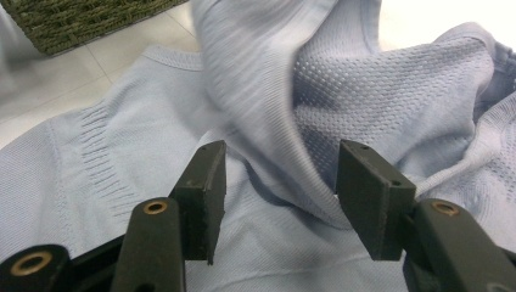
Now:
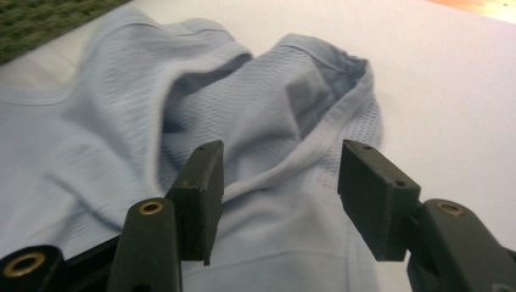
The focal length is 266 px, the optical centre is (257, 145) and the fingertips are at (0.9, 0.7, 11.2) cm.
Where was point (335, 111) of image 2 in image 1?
[496, 112]
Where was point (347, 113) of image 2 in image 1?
[509, 115]
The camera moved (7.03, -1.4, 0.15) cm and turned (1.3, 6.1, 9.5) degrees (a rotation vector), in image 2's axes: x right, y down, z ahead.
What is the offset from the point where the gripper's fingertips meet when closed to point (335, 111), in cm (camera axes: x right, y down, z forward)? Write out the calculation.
Same point in image 1: (496, 112)
Lens distortion: small
Corrected for the turn = (496, 112) rotated by (-1.3, -6.1, -9.5) degrees = (441, 87)
Shift in x = 441 - 335 = 106 px
Pixels from centre = 441 - 257 = 184 px
Depth = (focal length * move right - pixels from centre * move ahead) / shift = (266 * 7.03 - 184 * 0.15) / 106 = (1869.98 - 27.6) / 106 = 1842.38 / 106 = 17.4 cm
Right of the camera = (x - centre x) * depth / focal length = (335 - 257) * 17.4 / 266 = 5.1 cm
Down from the camera = (y - centre y) * depth / focal length = (111 - 145) * 17.4 / 266 = -2.2 cm
From the fingertips = (right, down, depth) - fingertips = (5.1, -2.2, 17.4) - (0.9, 0.7, 11.2) = (4.2, -2.9, 6.2) cm
If I closed now, would that point be between the fingertips? no
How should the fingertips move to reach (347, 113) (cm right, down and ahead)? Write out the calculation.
Same point in image 1: (509, 115)
Lens distortion: small
Corrected for the turn = (509, 115) rotated by (-1.3, -6.1, -9.5) degrees = (452, 88)
Shift in x = 452 - 347 = 105 px
Pixels from centre = 452 - 257 = 195 px
Depth = (focal length * move right - pixels from centre * move ahead) / shift = (266 * 7.03 - 195 * 0.15) / 105 = (1869.98 - 29.25) / 105 = 1840.73 / 105 = 17.5 cm
Right of the camera = (x - centre x) * depth / focal length = (347 - 257) * 17.5 / 266 = 5.9 cm
Down from the camera = (y - centre y) * depth / focal length = (113 - 145) * 17.5 / 266 = -2.1 cm
From the fingertips = (right, down, depth) - fingertips = (5.9, -2.1, 17.5) - (0.9, 0.7, 11.2) = (5.0, -2.8, 6.3) cm
If I closed now, would that point be between the fingertips? no
